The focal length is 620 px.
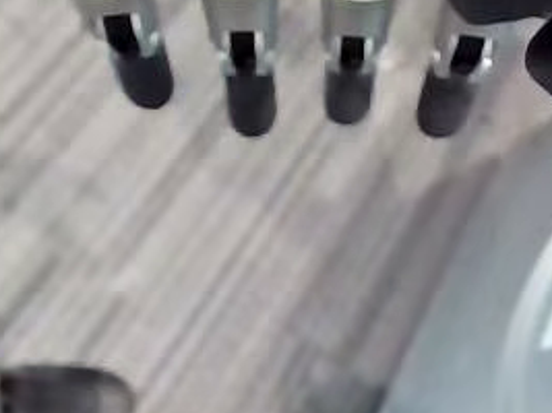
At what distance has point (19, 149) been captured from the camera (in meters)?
0.630

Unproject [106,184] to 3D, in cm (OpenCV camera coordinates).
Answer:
(-17.2, -2.1, 64.8)

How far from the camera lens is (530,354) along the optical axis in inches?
18.79

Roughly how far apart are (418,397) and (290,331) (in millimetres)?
153

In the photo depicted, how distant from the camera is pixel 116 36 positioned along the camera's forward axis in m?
0.140

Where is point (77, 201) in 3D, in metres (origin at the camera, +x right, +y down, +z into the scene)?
(-0.197, -0.004, 0.632)

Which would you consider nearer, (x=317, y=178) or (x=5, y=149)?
(x=5, y=149)

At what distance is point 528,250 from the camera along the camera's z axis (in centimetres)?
56.9

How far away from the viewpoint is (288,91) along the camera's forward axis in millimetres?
753

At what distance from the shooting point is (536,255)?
554mm

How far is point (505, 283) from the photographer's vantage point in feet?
1.858

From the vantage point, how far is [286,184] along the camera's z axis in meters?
0.714

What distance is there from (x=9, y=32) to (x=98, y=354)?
34.1cm

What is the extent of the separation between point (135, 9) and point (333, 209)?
60.2 cm

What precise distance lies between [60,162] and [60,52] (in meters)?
0.121

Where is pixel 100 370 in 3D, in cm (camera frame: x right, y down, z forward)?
(-16.7, 15.7, 58.6)

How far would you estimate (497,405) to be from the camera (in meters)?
0.475

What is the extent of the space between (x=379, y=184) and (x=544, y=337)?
31.9cm

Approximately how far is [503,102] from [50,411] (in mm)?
680
